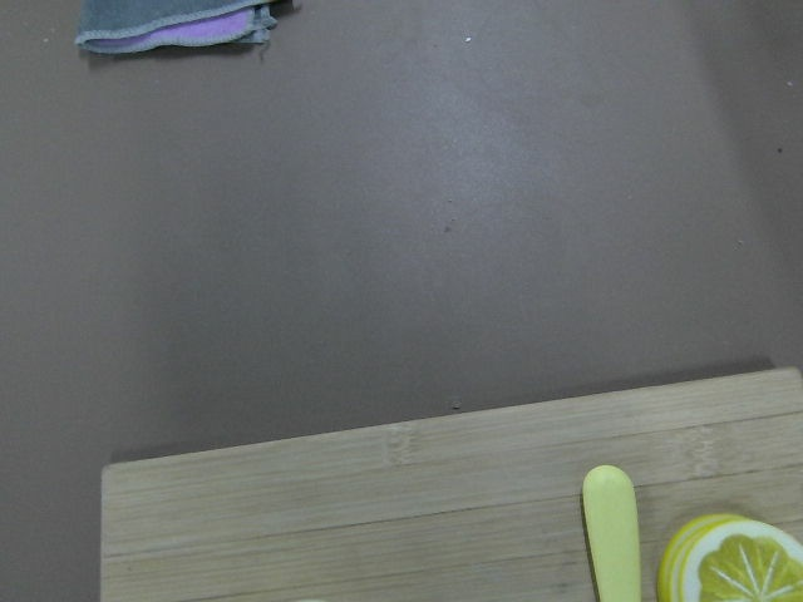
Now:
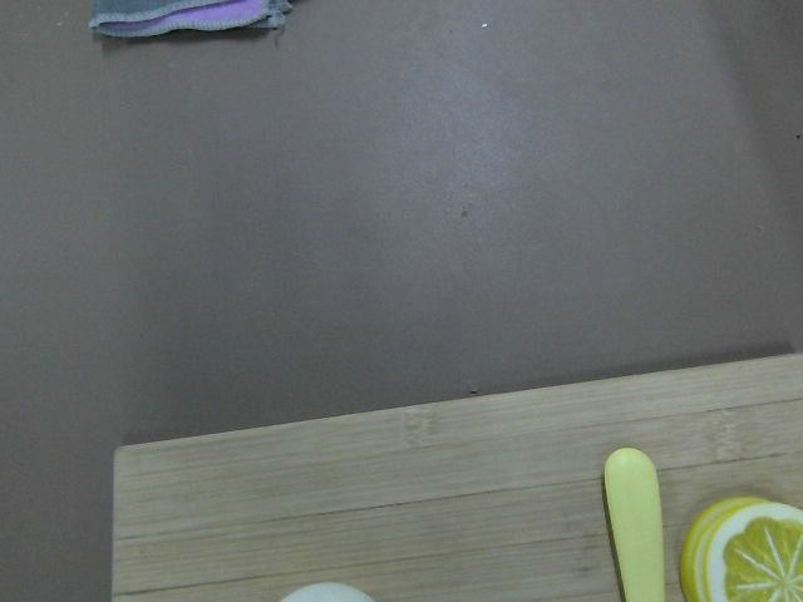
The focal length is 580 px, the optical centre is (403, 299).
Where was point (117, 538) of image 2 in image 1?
[105, 556]
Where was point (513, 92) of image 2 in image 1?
[497, 106]
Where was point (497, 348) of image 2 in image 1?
[479, 363]
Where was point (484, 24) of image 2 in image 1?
[468, 38]
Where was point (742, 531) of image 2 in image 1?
[717, 548]
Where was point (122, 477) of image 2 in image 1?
[109, 495]
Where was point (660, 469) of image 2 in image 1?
[638, 486]
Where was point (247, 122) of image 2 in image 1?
[233, 138]
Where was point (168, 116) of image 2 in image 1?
[154, 132]
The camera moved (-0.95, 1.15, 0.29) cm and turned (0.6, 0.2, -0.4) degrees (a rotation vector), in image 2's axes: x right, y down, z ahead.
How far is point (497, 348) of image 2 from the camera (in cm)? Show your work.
Same point in image 1: (479, 363)
Lens distortion: small
Without the rotation = (479, 363) rotated by (-0.6, -0.2, 0.4) degrees = (477, 370)
Shift in y = 370 - 348 = 22 px
Pixels from centre = 370 - 299 = 71 px
Depth = (focal length * move down - pixels from centre * move ahead) / shift = (580 * 1.15 - 71 * 0.29) / 22 = (667 - 20.59) / 22 = 646.41 / 22 = 29.4 cm
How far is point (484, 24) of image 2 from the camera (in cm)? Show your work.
Same point in image 1: (468, 38)
Lens distortion: small
Without the rotation = (468, 38) rotated by (-0.6, -0.2, 0.4) degrees = (467, 46)
Shift in y = 46 - 24 = 22 px
Pixels from centre = 46 - 299 = -253 px
Depth = (focal length * move down - pixels from centre * move ahead) / shift = (580 * 1.15 - (-253) * 0.29) / 22 = (667 - (-73.37)) / 22 = 740.37 / 22 = 33.7 cm
